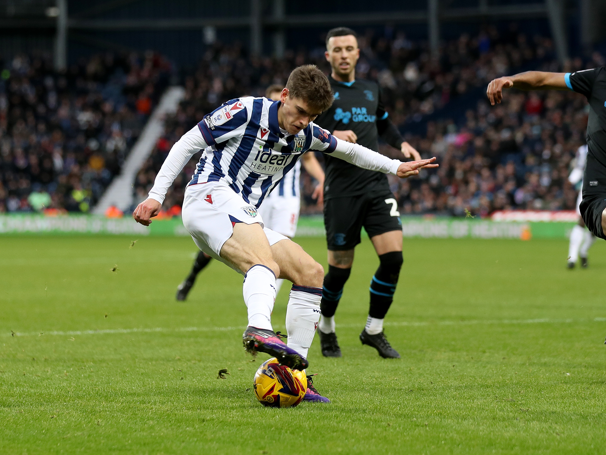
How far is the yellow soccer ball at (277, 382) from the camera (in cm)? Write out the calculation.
Edges: (253, 382), (307, 382)
Real span: about 31.1 cm
Span in pixels = 307 - 253 = 54 px
Focal length: about 1680 px
Depth = focal length * real span / span in pixels = 1680 * 31.1 / 54 = 967.6 cm
